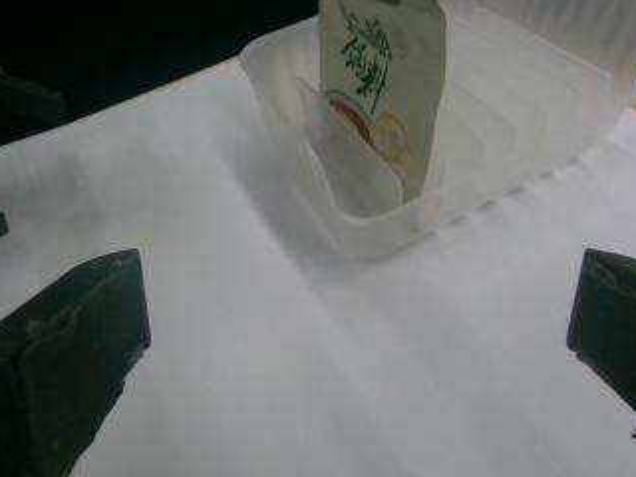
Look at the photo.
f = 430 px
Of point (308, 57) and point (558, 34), point (308, 57) is higher.
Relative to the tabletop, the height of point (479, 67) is 4.6 cm.
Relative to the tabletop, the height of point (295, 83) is 5.6 cm.
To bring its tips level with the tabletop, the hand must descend 13.4 cm.
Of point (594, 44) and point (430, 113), point (430, 113) is higher.
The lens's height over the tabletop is 22.8 cm.
